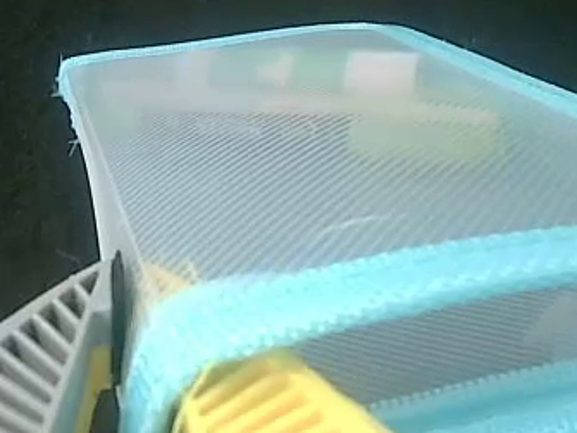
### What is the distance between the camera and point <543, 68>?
approx. 32.7 centimeters

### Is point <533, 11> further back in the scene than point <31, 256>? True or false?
true

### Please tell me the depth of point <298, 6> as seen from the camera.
approx. 33.3 centimeters

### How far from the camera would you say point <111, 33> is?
approx. 32.3 centimeters

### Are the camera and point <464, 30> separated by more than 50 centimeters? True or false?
false

